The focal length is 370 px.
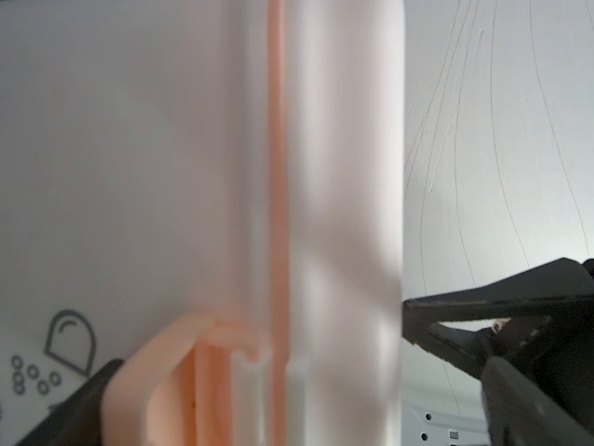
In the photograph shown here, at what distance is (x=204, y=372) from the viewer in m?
0.082

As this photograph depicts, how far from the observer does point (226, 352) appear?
83 mm

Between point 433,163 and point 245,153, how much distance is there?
0.610m

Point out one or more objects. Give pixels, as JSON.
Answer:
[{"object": "peach latch", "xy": [171, 413]}]

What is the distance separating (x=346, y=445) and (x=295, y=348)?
26mm

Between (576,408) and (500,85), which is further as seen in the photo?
(500,85)

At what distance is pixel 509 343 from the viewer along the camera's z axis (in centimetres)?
16.2

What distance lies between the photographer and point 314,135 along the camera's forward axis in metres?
0.080

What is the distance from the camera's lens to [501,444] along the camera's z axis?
0.302ft

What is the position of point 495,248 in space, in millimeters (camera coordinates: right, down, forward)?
(342, 38, 635)

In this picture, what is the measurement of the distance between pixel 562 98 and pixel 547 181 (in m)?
0.125

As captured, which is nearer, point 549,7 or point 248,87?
point 248,87

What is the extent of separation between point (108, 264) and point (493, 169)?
0.646 m

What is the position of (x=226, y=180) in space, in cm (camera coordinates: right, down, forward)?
(-1.6, -1.0, 8.3)

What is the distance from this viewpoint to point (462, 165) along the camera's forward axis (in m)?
0.619

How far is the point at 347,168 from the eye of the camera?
0.083 m

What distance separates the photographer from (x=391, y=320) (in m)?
0.093

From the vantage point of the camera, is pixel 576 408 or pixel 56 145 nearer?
pixel 56 145
